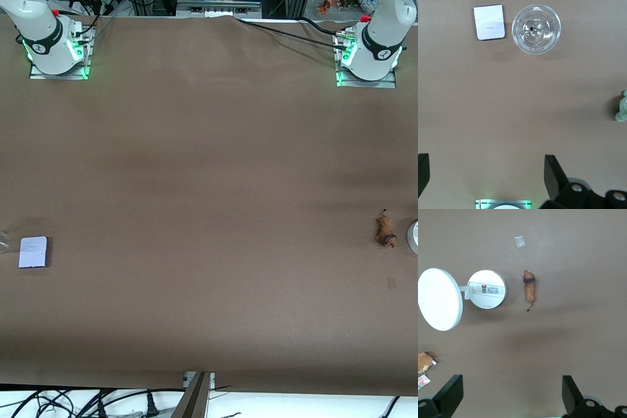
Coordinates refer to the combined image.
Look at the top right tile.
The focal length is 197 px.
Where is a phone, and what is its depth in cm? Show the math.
Pixel: (489, 22)
Edge pixels: (487, 6), (491, 39)
Size in the image = √((491 − 487)² + (39 − 6)²) = 33 px
True size ≈ 8.6 cm
Distance from the camera = focal length × true size ÷ size in the image = 197 × 8.6 ÷ 33 = 51.3 cm
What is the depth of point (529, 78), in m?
0.566
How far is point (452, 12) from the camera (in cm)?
52.8
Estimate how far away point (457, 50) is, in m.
0.553
